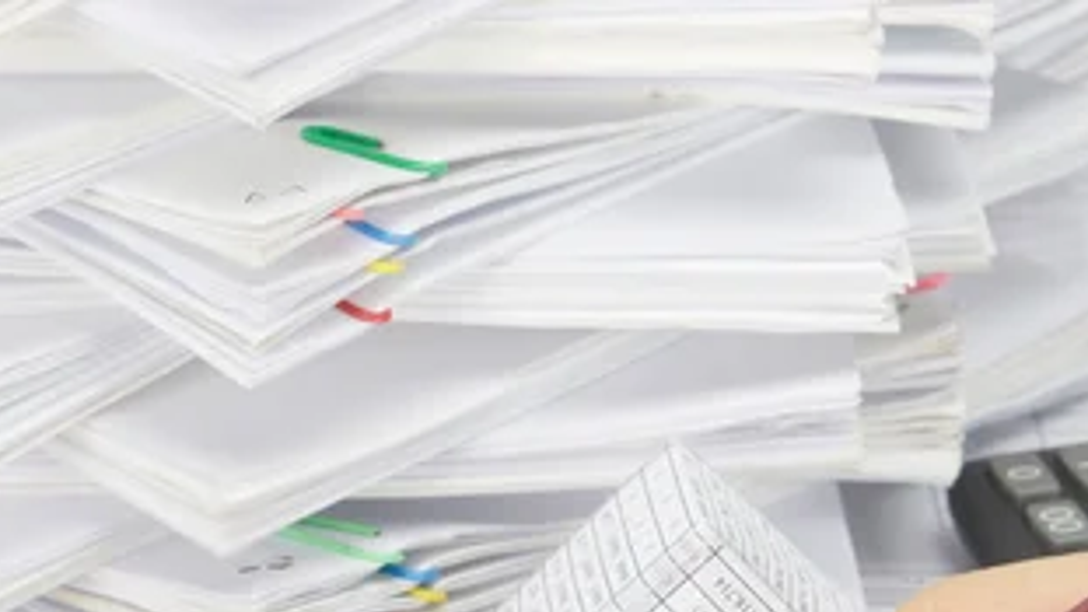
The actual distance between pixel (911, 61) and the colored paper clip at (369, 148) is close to 9 centimetres.
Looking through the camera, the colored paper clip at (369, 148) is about 78 centimetres away.
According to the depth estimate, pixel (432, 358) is 83 centimetres from the camera.
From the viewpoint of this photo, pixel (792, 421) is 83 centimetres away.
